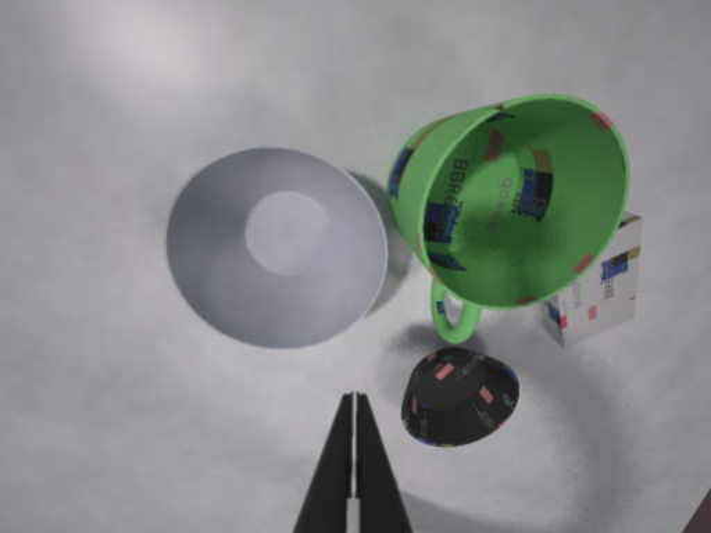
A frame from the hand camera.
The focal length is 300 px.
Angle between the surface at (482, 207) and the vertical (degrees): 90 deg
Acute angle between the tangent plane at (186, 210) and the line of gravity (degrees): 23 deg
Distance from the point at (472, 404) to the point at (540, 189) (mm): 205 mm
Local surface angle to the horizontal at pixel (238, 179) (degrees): 59 deg
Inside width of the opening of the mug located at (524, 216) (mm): 94 mm
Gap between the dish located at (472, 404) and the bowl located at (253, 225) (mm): 90 mm
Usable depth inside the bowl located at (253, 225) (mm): 49 mm
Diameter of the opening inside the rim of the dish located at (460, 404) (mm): 96 mm
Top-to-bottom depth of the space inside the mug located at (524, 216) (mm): 80 mm
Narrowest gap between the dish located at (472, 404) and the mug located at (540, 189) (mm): 40 mm
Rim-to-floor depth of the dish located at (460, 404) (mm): 26 mm
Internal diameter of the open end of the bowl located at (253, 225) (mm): 115 mm
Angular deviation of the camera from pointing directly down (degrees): 23 deg
